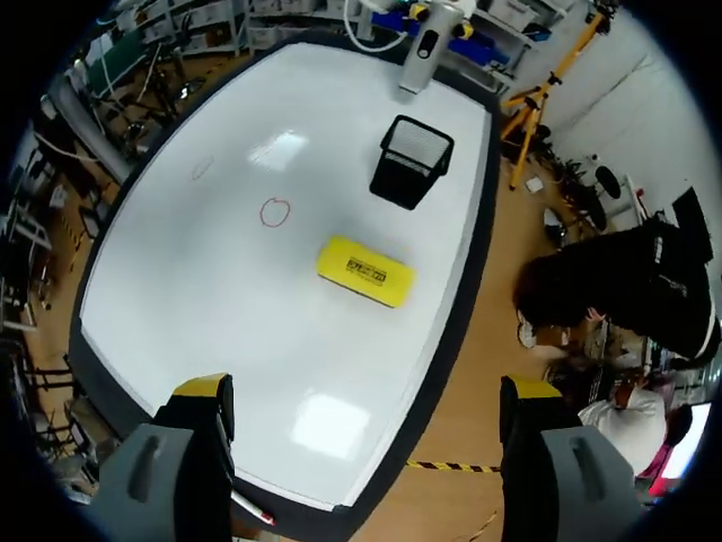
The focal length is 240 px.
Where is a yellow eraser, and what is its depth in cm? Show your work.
Position in the image: (369, 273)
Edges: (321, 251), (407, 291)
Apparent size = √((407 - 321)² + (291 - 251)²) = 95 px
Physical size ≈ 10.9 cm
Distance = focal length · physical size / apparent size = 240 · 10.9 / 95 = 27.5 cm
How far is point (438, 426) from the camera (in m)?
1.02
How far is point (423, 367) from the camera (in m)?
0.28
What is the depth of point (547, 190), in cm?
156.1
